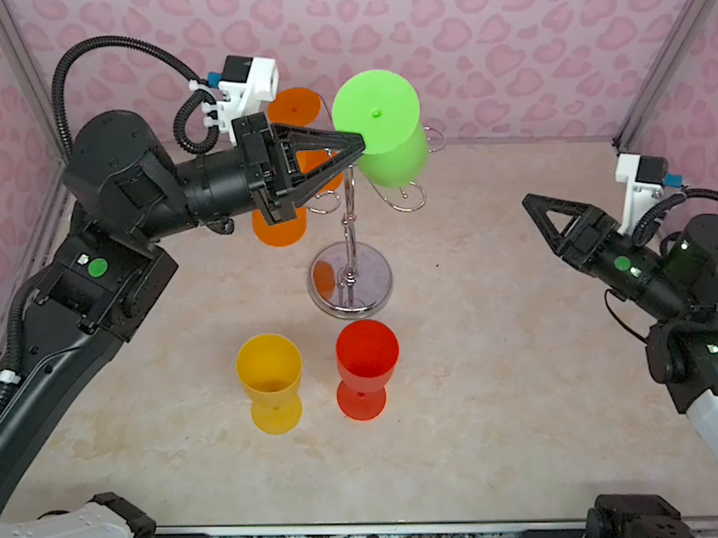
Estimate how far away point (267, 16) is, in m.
1.041
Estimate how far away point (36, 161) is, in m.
1.167
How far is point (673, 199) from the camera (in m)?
0.611
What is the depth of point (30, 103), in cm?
113.3
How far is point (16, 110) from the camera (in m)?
1.096
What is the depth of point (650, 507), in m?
0.660
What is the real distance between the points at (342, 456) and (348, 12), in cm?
72.6
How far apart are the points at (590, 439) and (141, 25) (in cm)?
98.8
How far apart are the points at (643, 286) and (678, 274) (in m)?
0.054
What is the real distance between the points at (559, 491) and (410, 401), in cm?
23.1
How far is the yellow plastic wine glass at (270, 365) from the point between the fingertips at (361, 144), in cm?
42.4
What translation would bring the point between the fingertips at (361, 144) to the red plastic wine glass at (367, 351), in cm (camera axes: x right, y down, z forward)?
2.9, 25.0, 26.7
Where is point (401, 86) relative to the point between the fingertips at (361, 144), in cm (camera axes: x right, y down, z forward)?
3.4, -5.0, -0.2
